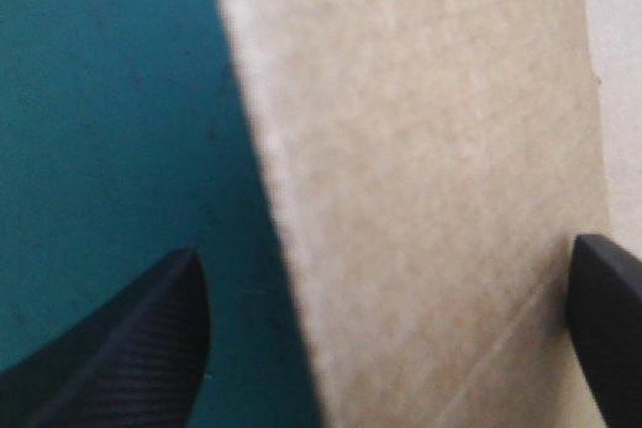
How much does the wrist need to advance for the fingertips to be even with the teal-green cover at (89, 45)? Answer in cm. 6.8 cm along the approach axis.
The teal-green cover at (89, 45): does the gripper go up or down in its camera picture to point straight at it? That's a move up.
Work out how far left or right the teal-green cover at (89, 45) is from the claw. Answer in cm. Roughly 8.2 cm left for the teal-green cover at (89, 45).
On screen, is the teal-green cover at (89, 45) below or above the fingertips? In the 2D image, the teal-green cover at (89, 45) is above the fingertips.
